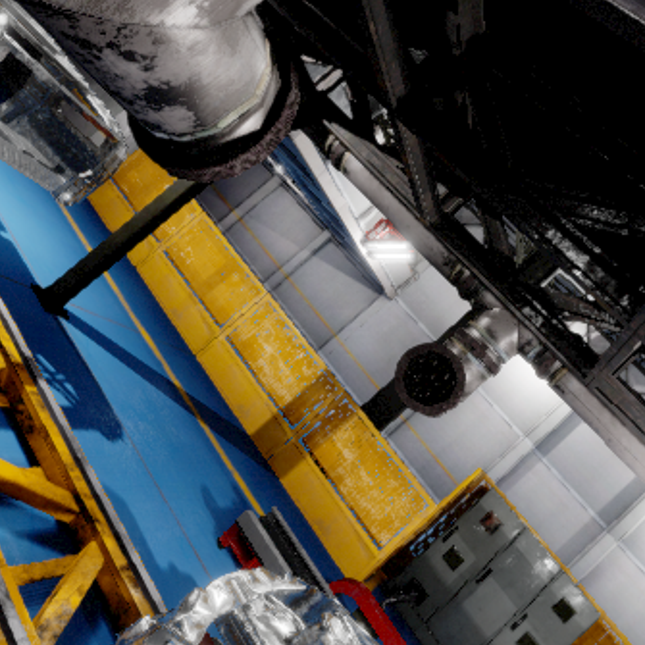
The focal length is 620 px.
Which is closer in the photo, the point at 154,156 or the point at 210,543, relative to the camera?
the point at 154,156

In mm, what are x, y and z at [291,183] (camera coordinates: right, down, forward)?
(-1314, -6168, 26498)

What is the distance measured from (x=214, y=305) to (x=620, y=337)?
24.6 ft

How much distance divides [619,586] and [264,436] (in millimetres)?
18148

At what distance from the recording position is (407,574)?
31.7 ft

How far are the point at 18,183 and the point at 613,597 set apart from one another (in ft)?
73.4

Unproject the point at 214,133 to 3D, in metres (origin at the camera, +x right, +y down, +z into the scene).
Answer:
(-0.33, -0.59, 1.87)

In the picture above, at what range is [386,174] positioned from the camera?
5977 millimetres

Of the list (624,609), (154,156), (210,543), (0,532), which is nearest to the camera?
(154,156)

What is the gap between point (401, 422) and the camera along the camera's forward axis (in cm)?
2499

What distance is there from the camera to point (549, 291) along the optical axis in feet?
17.3

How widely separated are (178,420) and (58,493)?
3.19 m

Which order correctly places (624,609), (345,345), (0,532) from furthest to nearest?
1. (345,345)
2. (624,609)
3. (0,532)

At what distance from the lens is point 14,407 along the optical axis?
15.1ft

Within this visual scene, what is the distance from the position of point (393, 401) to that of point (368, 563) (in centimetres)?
237

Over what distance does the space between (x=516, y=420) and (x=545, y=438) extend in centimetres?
118

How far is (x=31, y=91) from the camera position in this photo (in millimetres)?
5922

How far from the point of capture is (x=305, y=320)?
27.4 meters

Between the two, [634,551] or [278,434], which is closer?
[278,434]

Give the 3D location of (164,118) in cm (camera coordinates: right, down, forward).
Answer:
(-46, -60, 174)

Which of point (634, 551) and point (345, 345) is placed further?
point (345, 345)

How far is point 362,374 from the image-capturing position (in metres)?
26.0

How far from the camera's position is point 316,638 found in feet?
12.5
